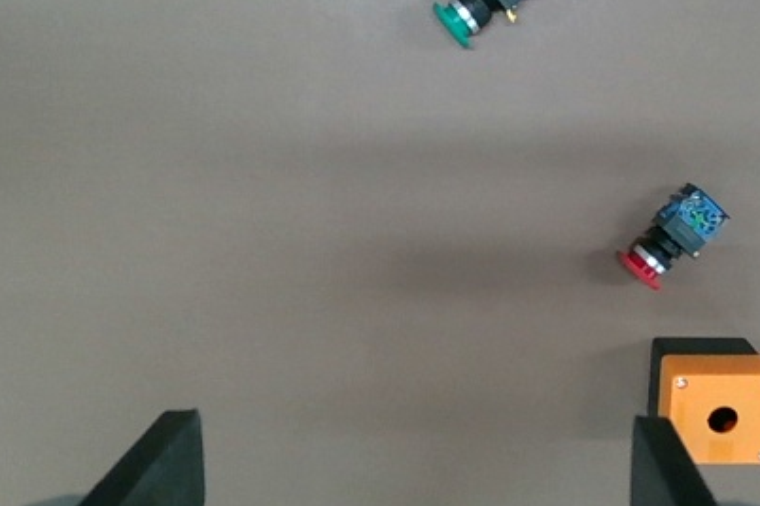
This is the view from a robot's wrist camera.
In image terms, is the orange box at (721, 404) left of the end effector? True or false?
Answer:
False.
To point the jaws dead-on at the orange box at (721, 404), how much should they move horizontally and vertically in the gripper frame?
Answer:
Shift 19.5 centimetres right and 15.5 centimetres down.
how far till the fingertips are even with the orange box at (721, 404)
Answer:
Something like 34.7 centimetres.
